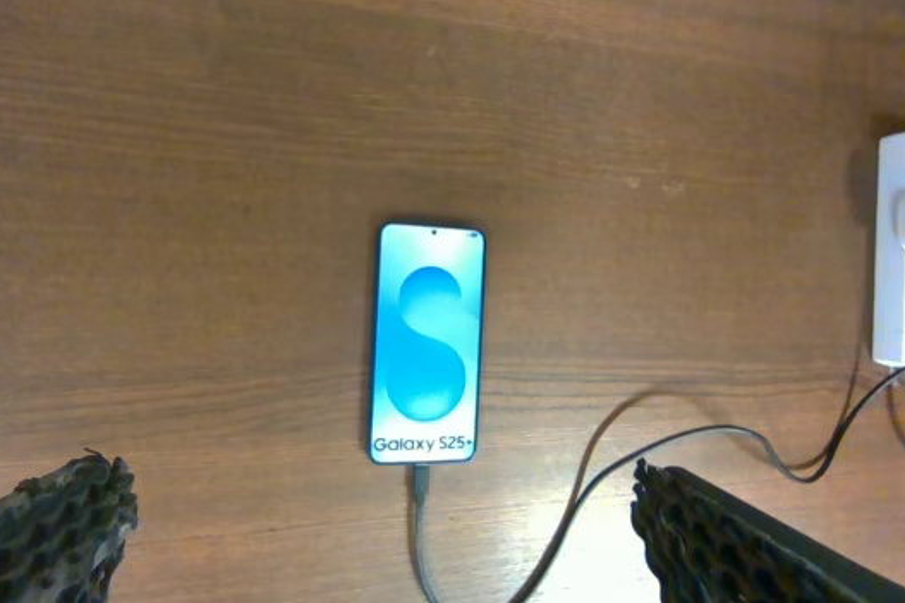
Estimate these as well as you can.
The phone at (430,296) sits 27.8 cm from the gripper's fingertips.
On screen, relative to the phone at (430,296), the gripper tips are lower.
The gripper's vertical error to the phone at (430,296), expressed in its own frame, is 9.2 cm down.
